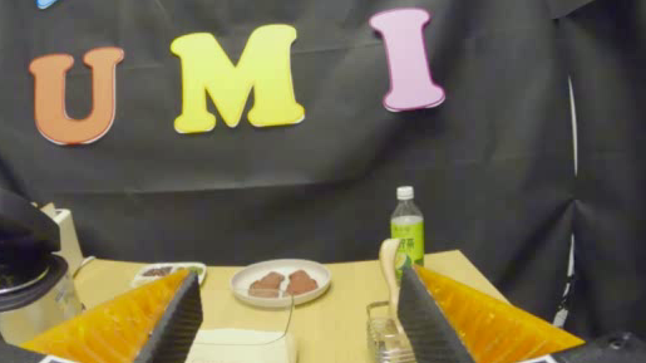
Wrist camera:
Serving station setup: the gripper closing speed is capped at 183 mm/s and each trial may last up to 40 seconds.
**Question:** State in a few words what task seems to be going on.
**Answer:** Preparing or serving food

**Question:** Which is further off, point (23, 256) or point (602, 47)?
**Answer:** Point (602, 47) is the more distant one.

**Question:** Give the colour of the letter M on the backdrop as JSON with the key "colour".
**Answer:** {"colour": "yellow"}

**Question:** Taking 200 mm as the threshold, is the dark rice cooker at (0, 292) beyond it from the camera? Yes or no?
**Answer:** Yes.

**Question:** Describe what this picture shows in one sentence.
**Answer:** A gripper with orange fingers faces a light wooden table holding plates of food, a bottle with a green label and a utensil holder, in front of a black backdrop with colourful letters.

**Question:** Check the photo: how much farther is point (350, 53) than the spot at (235, 361)?
**Answer:** Estimated 571 mm.

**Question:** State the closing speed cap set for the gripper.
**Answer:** The gripper closing speed is capped at 183 mm/s.

